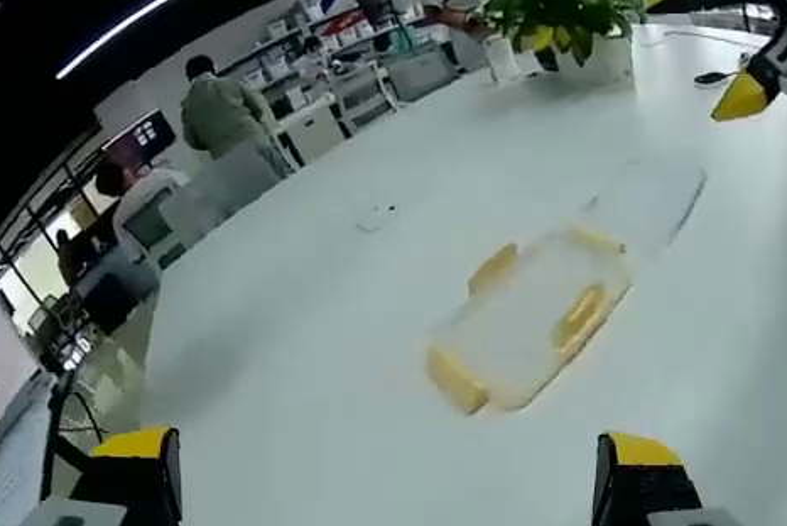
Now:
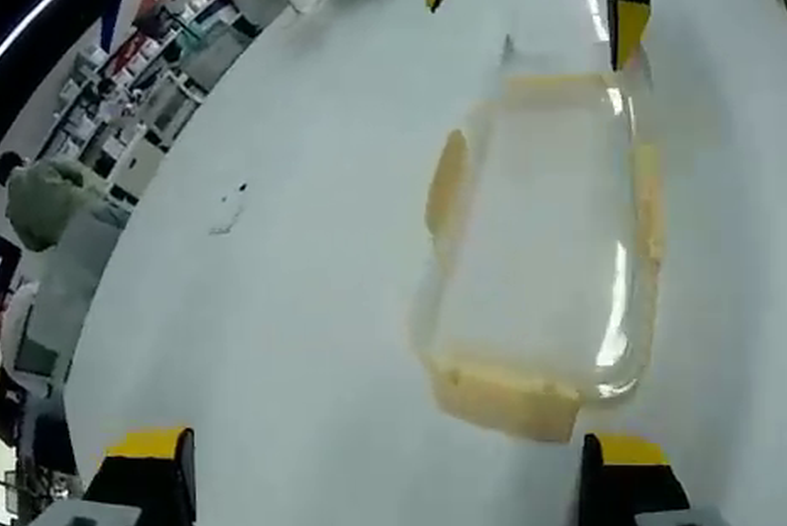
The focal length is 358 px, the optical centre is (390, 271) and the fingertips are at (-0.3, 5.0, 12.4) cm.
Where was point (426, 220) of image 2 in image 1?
[469, 282]
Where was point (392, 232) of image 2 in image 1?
[456, 282]
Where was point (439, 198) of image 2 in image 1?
[483, 274]
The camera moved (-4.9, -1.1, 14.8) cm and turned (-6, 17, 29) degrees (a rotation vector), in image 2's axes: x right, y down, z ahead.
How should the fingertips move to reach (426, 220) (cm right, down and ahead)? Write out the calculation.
Same point in image 1: (469, 282)
Lens distortion: small
Corrected for the turn = (469, 282) rotated by (6, -17, -29) degrees = (352, 233)
Disparity in x = 352 - 426 = -74 px
Pixels from centre = 352 - 390 = -38 px
Depth = (focal length · move right - pixels from centre · move ahead) / disparity = (358 · (-4.9) - (-38) · 14.8) / (-74) = (-1754.2 - (-562.4)) / (-74) = -1191.8 / (-74) = 16.1 cm
Right of the camera = (x - centre x) · depth / focal length = (426 - 390) · 16.1 / 358 = 1.6 cm
Down from the camera = (y - centre y) · depth / focal length = (220 - 271) · 16.1 / 358 = -2.3 cm
From the fingertips = (right, down, depth) - fingertips = (1.6, -2.3, 16.1) - (-0.3, 5.0, 12.4) = (1.9, -7.3, 3.7) cm
Is that point where the fingertips would close? no
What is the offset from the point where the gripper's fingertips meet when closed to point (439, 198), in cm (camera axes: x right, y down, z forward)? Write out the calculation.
Same point in image 1: (483, 274)
Lens distortion: small
Corrected for the turn = (483, 274) rotated by (6, -17, -29) degrees = (360, 220)
Disparity in x = 360 - 439 = -79 px
Pixels from centre = 360 - 390 = -30 px
Depth = (focal length · move right - pixels from centre · move ahead) / disparity = (358 · (-4.9) - (-30) · 14.8) / (-79) = (-1754.2 - (-444)) / (-79) = -1310.2 / (-79) = 16.6 cm
Right of the camera = (x - centre x) · depth / focal length = (439 - 390) · 16.6 / 358 = 2.3 cm
Down from the camera = (y - centre y) · depth / focal length = (198 - 271) · 16.6 / 358 = -3.4 cm
From the fingertips = (right, down, depth) - fingertips = (2.3, -3.4, 16.6) - (-0.3, 5.0, 12.4) = (2.6, -8.4, 4.2) cm
Is that point where the fingertips would close? no
